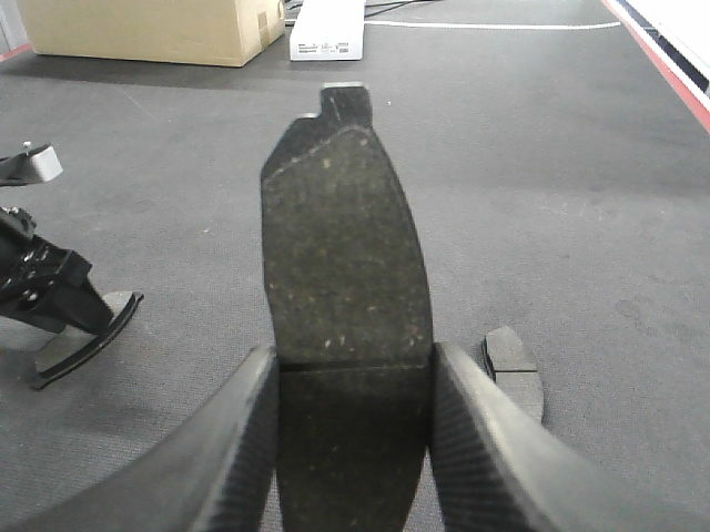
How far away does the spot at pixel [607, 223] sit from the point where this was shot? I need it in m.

0.601 metres

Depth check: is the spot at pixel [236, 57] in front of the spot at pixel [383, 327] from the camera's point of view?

no

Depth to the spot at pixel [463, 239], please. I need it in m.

0.580 metres

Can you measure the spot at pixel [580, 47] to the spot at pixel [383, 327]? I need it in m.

1.175 metres

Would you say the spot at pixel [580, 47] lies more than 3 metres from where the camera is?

no

